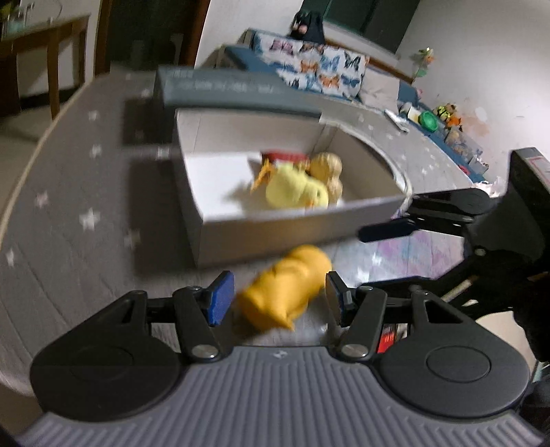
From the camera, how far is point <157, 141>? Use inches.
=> 13.8
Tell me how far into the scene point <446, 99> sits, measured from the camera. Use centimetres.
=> 255.0
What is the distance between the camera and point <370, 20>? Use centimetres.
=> 257.0
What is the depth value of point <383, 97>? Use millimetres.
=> 2404
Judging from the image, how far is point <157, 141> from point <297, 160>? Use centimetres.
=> 21.7
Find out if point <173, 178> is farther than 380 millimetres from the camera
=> no
